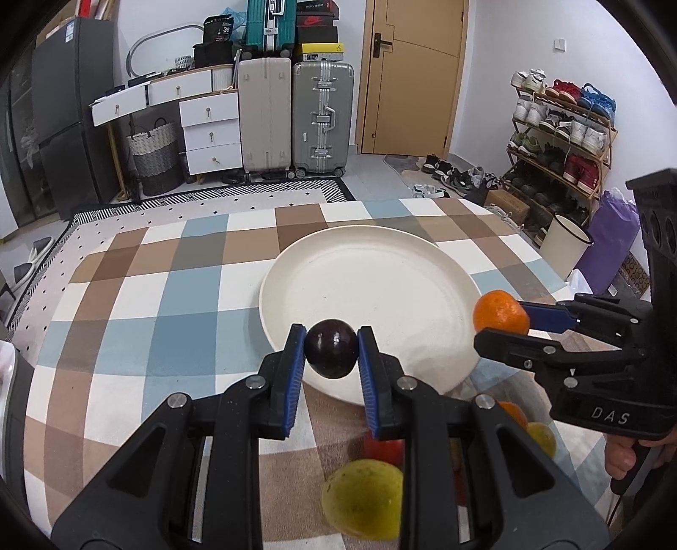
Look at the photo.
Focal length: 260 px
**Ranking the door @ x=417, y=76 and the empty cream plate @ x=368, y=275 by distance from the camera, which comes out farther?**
I think the door.

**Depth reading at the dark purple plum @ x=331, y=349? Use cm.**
Depth: 11.1 cm.

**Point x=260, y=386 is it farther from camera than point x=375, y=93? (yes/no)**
no

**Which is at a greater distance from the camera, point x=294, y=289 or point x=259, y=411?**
Point x=294, y=289 is more distant.

